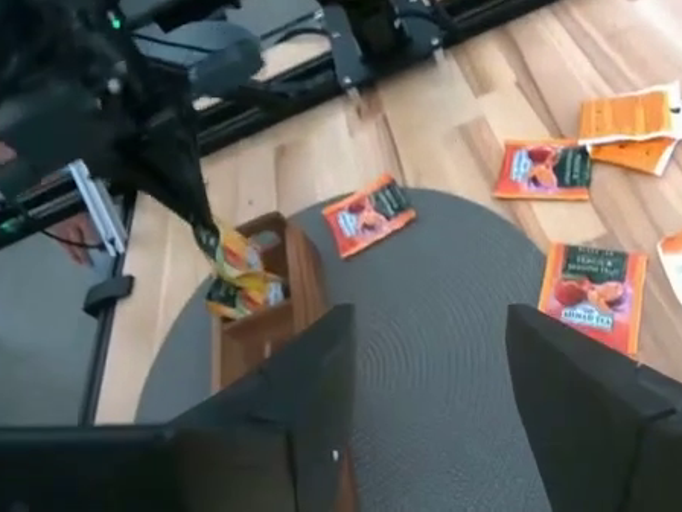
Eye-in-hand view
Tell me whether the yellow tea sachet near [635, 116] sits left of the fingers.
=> Nope.
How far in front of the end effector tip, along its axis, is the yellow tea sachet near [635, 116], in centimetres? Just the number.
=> 32
